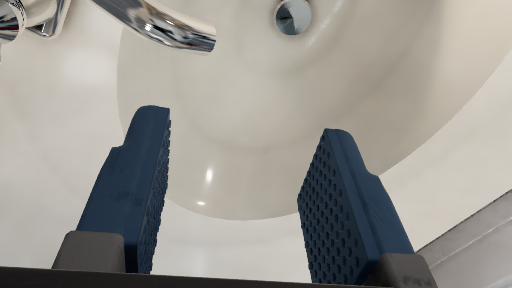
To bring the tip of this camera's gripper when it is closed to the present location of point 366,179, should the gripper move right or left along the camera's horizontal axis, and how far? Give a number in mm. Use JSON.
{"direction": "right", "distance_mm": 38}

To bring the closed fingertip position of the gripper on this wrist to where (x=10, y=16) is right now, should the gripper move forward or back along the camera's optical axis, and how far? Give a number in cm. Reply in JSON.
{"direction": "forward", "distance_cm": 6.9}

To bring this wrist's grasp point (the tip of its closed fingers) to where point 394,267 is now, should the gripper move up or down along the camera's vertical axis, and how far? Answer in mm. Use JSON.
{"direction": "down", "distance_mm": 23}

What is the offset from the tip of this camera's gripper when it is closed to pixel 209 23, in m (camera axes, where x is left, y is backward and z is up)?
(0.022, -0.083, 0.078)

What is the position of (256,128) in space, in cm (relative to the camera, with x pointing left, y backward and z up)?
(-0.1, -45.8, 2.0)

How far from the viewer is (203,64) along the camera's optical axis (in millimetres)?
405

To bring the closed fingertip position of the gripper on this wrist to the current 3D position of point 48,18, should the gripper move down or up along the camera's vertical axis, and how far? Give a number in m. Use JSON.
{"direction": "up", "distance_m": 0.091}

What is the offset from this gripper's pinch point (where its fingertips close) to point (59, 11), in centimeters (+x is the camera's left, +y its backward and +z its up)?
(12.9, -11.4, 9.6)

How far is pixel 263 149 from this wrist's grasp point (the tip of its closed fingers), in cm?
33.3

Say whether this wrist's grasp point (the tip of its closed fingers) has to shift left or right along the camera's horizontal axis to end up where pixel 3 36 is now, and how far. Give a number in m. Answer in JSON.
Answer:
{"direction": "left", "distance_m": 0.139}

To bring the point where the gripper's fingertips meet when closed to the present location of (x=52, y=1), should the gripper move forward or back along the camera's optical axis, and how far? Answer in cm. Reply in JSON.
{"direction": "forward", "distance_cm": 10.4}

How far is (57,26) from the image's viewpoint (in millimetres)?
253

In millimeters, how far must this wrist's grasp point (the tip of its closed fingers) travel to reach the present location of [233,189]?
313

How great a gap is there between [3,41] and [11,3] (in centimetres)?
2.3

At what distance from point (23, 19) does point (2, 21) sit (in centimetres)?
1.3

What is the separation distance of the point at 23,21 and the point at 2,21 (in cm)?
1.3

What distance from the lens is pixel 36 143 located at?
33.6 centimetres

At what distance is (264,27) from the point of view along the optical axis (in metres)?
0.409

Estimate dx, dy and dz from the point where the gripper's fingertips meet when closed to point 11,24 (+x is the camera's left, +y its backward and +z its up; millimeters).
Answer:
(133, -71, 73)

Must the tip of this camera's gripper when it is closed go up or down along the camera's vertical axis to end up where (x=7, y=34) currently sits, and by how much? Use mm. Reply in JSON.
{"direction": "up", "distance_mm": 68}
